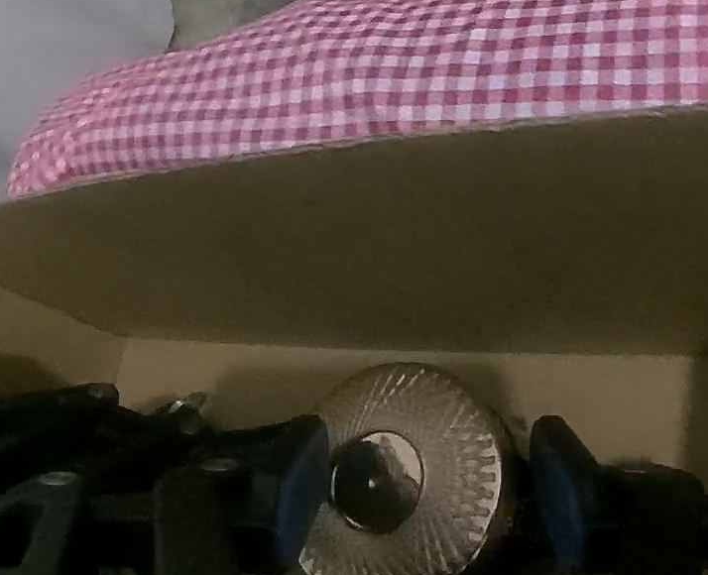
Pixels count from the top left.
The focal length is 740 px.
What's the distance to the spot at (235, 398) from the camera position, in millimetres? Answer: 244 millimetres
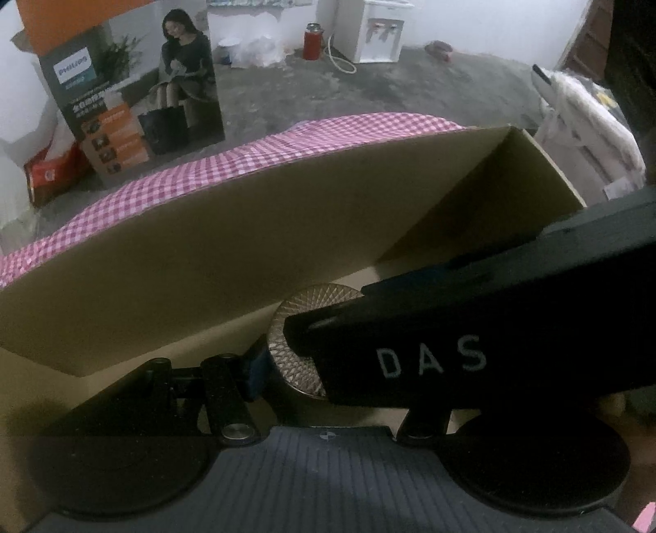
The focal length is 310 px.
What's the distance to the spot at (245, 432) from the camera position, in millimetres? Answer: 61 millimetres
